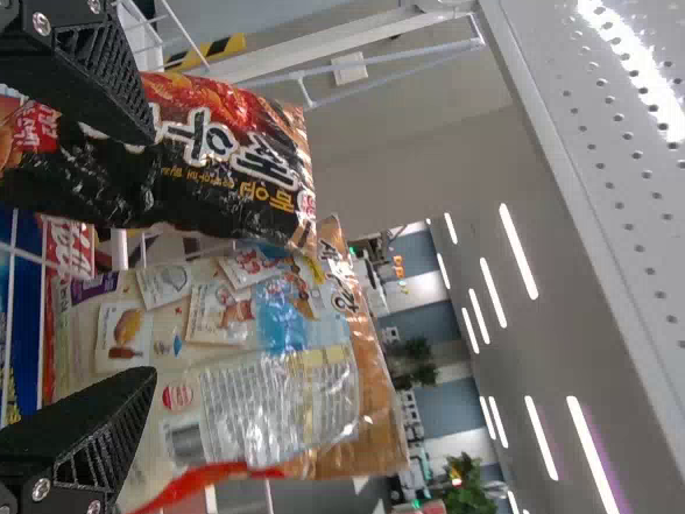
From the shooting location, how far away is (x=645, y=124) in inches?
12.97

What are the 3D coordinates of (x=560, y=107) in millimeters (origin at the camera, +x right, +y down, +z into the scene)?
(164, -112, 344)

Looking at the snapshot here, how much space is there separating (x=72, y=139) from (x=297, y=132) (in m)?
0.157

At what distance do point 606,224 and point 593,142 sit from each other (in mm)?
64

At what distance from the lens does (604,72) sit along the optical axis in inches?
13.66

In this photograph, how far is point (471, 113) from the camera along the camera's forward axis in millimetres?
1497

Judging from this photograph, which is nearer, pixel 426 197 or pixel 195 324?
pixel 195 324

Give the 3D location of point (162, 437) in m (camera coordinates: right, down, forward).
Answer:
(-0.090, 0.091, 0.229)

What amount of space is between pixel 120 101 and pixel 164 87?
182mm

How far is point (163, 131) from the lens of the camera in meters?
0.276

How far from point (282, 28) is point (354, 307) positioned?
177.2 centimetres

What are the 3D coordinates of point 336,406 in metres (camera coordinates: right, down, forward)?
(-0.004, 0.087, 0.267)

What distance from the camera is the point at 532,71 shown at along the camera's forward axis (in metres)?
0.358

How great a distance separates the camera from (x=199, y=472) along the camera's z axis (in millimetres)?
244

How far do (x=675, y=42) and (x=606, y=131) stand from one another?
93 millimetres

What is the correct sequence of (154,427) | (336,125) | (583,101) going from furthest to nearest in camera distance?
(336,125), (583,101), (154,427)

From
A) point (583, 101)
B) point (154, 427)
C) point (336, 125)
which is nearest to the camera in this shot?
point (154, 427)

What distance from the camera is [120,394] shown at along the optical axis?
0.437 feet

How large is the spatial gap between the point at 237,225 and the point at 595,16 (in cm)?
32.7

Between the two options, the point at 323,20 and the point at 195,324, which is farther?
the point at 323,20

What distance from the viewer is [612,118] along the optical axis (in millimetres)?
335

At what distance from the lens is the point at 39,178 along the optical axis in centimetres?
25.3

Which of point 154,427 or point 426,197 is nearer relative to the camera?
point 154,427
